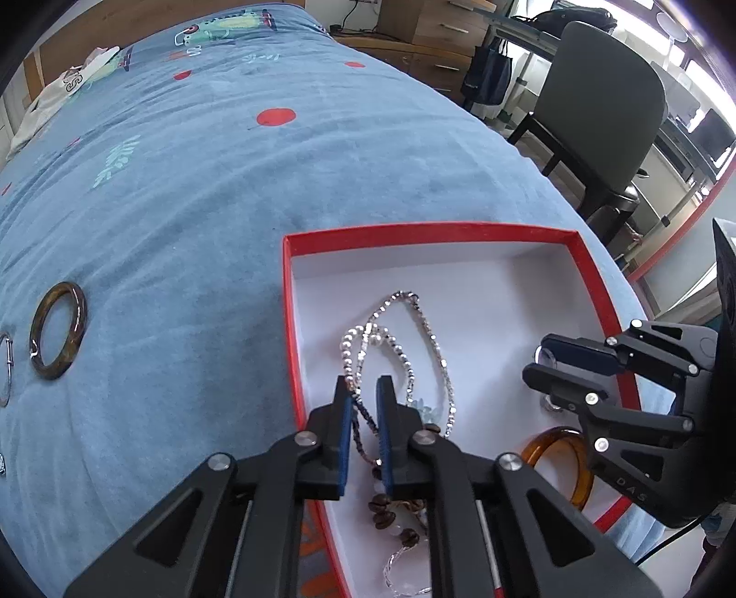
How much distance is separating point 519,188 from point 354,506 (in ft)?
0.98

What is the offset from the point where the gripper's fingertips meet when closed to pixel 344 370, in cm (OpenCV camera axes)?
(-1.0, -0.5, 0.9)

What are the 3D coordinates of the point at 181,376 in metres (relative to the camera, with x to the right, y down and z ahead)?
(-0.096, 0.035, 0.123)

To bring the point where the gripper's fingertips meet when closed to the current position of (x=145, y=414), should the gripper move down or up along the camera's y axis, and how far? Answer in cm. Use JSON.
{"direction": "down", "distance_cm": 2.1}

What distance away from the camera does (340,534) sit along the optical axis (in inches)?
4.09

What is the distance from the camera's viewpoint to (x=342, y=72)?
0.35 m

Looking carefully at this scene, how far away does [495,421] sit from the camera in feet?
0.46

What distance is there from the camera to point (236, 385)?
0.13 m

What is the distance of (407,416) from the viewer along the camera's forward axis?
0.307ft

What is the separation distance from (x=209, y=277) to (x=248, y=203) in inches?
2.52

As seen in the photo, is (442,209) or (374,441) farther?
(442,209)

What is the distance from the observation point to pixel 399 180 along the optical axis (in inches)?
8.15

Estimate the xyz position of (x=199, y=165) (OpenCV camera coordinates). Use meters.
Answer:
(-0.145, -0.127, 0.195)

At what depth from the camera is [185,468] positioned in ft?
0.34

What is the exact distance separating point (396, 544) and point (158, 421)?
13.6 centimetres

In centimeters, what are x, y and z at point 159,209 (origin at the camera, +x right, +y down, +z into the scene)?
(-16.0, -7.8, 16.7)

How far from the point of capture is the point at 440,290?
167mm

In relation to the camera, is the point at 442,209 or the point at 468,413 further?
the point at 442,209

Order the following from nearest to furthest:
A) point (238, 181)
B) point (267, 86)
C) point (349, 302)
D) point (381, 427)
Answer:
point (381, 427), point (349, 302), point (238, 181), point (267, 86)

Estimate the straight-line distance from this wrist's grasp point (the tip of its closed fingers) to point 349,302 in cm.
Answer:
4.6

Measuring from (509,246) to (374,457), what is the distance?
0.501 feet

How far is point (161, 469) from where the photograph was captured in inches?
3.86

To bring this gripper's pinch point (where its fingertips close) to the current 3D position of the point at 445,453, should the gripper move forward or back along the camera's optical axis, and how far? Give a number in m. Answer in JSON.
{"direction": "back", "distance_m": 0.060}

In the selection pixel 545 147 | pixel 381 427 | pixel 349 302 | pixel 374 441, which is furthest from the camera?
pixel 545 147

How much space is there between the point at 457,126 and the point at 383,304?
10.84 inches

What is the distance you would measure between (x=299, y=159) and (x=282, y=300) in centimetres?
13.0
